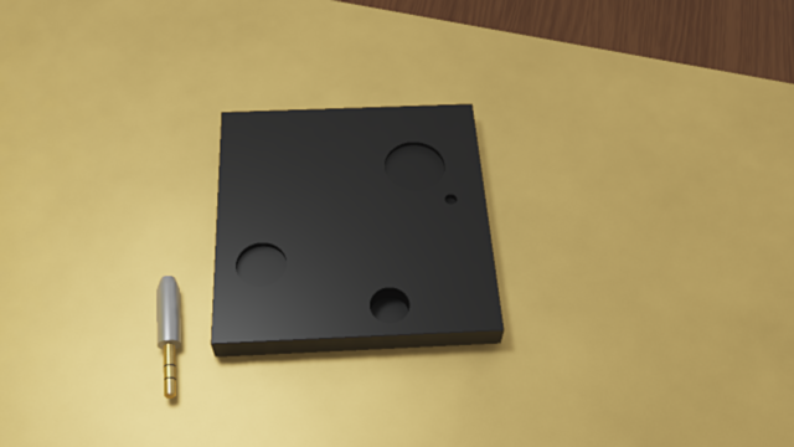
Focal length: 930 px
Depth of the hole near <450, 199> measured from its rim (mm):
4
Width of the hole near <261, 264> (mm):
28
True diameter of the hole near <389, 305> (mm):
22
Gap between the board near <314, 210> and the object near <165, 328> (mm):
17
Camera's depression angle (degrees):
57
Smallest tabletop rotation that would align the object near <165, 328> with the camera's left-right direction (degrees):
82
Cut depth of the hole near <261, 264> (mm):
5
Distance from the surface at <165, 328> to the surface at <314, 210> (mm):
107
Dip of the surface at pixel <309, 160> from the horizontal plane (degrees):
0
